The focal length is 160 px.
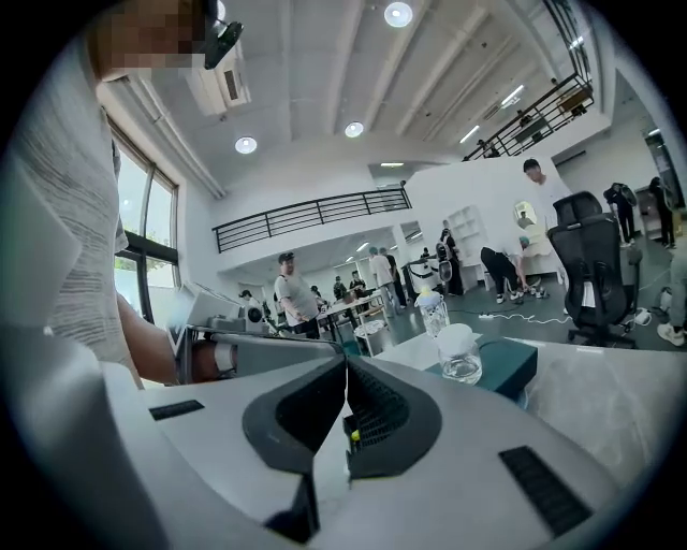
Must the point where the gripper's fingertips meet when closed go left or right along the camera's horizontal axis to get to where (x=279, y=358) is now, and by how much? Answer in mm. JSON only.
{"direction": "left", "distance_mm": 46}

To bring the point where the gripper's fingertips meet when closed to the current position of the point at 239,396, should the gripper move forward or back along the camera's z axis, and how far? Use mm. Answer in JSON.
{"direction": "back", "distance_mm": 50}

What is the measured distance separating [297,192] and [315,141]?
6.810 ft

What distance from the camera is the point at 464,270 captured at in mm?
3554

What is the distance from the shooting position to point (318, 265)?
5775 mm

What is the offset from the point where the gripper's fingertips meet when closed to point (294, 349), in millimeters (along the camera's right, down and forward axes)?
(-33, 4, 10)

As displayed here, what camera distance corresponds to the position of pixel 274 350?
0.385ft

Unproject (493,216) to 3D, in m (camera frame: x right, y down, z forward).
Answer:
(2.968, -1.208, 2.500)

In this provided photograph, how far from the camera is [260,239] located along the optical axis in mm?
4038

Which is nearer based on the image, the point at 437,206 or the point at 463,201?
the point at 463,201

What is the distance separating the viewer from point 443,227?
381.0cm

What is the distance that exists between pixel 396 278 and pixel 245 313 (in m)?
3.802

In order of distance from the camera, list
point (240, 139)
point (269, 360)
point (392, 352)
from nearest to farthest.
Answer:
point (269, 360) < point (392, 352) < point (240, 139)

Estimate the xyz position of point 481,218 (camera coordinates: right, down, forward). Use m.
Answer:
(2.882, -1.230, 2.764)

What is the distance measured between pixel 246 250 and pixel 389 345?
4.061 metres

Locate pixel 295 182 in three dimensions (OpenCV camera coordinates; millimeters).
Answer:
(-1504, -2777, 4271)

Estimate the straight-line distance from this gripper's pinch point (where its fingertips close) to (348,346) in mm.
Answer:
2196

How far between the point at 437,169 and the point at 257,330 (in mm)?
4870

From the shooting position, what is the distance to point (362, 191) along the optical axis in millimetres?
4703

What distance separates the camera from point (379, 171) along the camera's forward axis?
5075 millimetres

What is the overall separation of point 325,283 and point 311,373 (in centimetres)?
586.4

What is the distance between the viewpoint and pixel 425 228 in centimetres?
445.6

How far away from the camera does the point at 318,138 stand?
14.429 feet

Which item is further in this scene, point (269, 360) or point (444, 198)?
point (444, 198)

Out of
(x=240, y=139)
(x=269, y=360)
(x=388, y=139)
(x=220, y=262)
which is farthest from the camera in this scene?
(x=388, y=139)

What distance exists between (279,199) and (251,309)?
4898 millimetres
